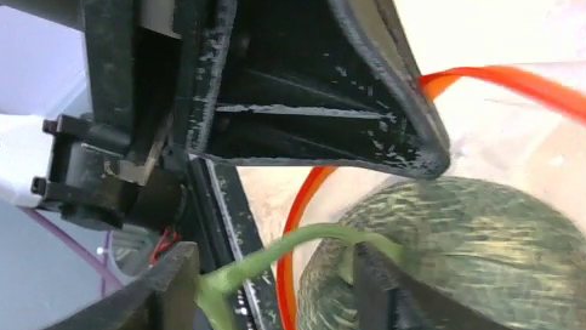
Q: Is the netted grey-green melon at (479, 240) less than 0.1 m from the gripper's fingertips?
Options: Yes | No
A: Yes
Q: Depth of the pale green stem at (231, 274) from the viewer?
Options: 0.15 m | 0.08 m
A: 0.15 m
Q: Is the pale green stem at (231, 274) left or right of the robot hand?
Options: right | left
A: left
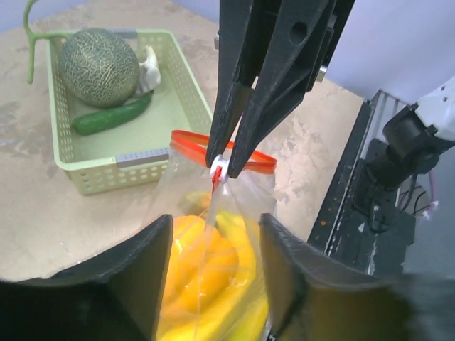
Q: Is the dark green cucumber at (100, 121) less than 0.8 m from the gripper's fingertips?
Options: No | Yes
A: Yes
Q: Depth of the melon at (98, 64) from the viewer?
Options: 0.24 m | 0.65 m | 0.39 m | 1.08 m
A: 0.39 m
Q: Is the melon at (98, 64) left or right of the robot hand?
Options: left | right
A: left
